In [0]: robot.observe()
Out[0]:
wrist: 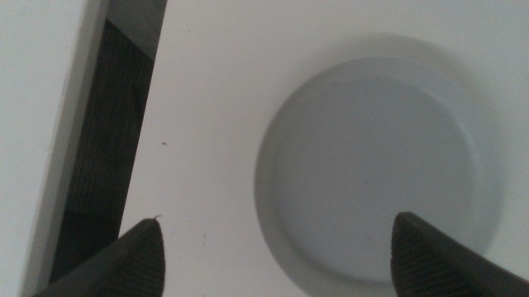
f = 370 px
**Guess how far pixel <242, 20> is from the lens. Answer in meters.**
about 0.281 m

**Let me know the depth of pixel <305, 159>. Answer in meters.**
about 0.285 m

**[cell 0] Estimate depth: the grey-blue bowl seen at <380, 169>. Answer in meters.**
about 0.291 m

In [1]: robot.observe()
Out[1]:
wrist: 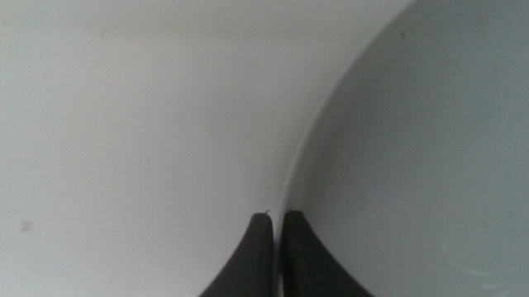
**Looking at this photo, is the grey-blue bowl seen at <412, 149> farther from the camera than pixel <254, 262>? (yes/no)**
yes

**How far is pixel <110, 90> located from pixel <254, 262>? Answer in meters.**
about 0.075 m

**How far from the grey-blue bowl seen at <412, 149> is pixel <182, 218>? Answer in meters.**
about 0.085 m

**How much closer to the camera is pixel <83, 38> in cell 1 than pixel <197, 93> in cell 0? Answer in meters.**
0.162 m

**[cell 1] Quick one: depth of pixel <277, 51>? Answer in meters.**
about 0.126 m

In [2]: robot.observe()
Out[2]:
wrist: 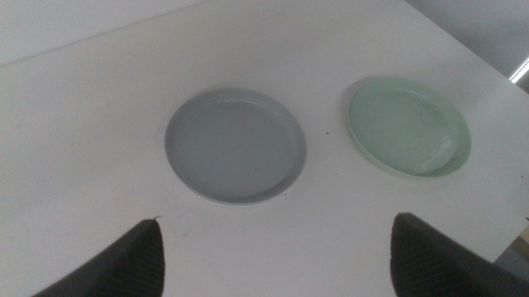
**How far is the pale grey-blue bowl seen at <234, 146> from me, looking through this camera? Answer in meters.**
about 0.506 m

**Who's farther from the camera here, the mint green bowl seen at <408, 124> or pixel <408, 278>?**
the mint green bowl seen at <408, 124>

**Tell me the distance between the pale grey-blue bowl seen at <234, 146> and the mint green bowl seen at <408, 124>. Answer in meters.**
about 0.268 m

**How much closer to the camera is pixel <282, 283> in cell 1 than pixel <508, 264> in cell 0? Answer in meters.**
0.193 m

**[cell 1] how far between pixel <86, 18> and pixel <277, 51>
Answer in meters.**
about 0.060 m

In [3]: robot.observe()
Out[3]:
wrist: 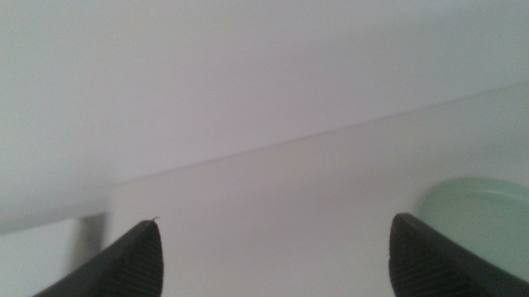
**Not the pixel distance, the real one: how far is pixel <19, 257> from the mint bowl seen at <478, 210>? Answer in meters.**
about 0.666 m

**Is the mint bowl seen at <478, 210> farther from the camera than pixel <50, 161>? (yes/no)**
no

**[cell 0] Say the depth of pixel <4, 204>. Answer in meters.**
about 0.260 m

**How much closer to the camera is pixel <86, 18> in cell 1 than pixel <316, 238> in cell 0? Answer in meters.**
0.171 m

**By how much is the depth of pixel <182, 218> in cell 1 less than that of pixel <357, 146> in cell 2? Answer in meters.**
0.398 m

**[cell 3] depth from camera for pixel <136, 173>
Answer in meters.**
about 0.665 m

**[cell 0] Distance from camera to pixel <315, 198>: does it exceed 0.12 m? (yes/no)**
yes

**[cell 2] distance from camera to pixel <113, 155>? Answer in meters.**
about 0.483 m

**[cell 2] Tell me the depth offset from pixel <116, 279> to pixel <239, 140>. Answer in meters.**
about 0.426 m

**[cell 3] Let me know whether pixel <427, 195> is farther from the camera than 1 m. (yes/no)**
no

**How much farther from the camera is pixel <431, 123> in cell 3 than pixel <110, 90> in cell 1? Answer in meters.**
0.537 m

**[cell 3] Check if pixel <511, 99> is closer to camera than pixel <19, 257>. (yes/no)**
no

